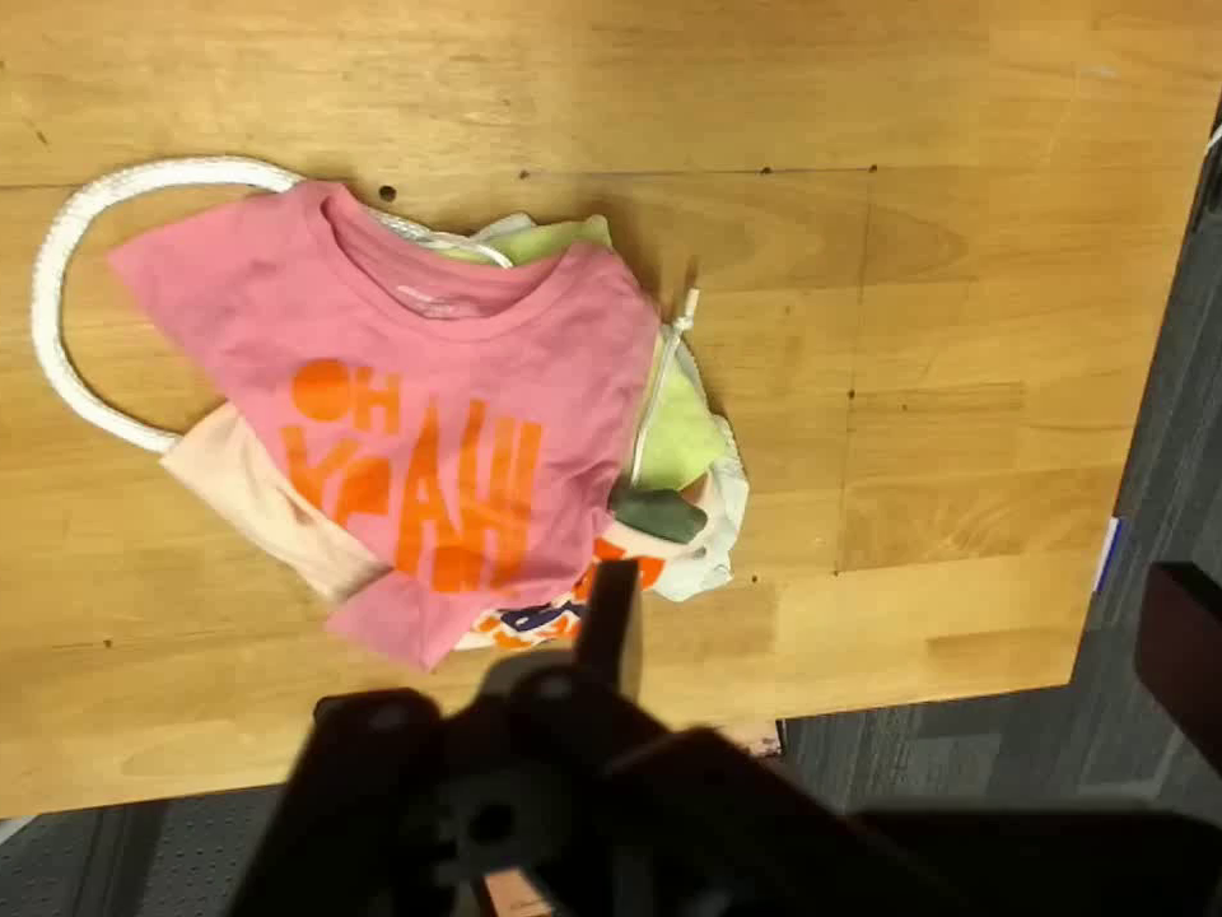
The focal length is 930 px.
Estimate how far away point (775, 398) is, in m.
0.65
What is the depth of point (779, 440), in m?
0.66
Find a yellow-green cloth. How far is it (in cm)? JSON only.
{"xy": [682, 437], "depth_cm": 55.5}
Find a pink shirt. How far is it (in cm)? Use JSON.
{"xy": [434, 377], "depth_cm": 53.3}
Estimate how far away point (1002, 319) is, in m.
0.65
